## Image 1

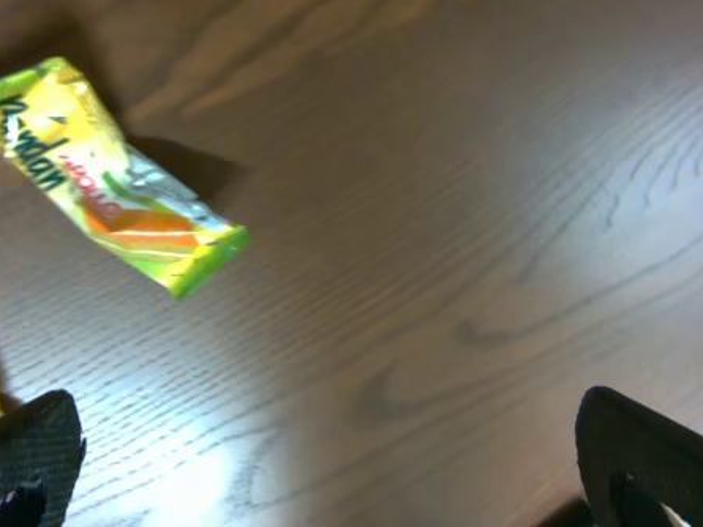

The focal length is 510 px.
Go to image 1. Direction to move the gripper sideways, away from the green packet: right.
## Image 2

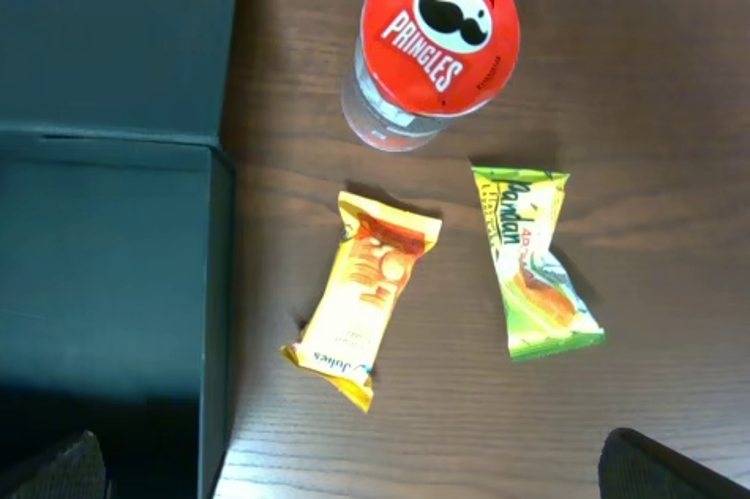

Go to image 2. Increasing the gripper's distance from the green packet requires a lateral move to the left.
